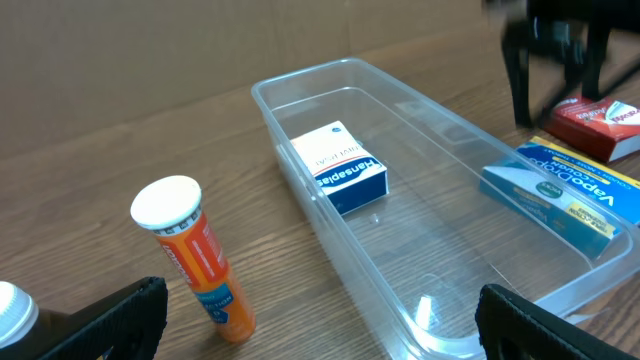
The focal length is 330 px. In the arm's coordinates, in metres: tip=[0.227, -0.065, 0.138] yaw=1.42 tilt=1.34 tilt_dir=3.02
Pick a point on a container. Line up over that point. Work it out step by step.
Container: pixel (167, 213)
Where the gripper would land: below the picture
Offset right in the picture ≈ -0.074 m
Offset up in the picture ≈ 0.056 m
Picture right, in the arm's axes = (cos(yaw), sin(yaw)) = (cos(1.42), sin(1.42)) = (0.150, 0.989)
Picture up, in the arm's axes = (-sin(yaw), cos(yaw)) = (-0.989, 0.150)
Move = offset right × picture right + offset up × picture up = -0.074 × (0.150, 0.989) + 0.056 × (-0.989, 0.150) = (-0.066, -0.065) m
Target = tip + move = (0.227, -0.065) + (-0.066, -0.065) = (0.161, -0.130) m
Length of the move = √((-0.066)² + (-0.065)²) = 0.093 m
Lined up to begin with (within 0.02 m)? 0.093 ≥ 0.02, so no
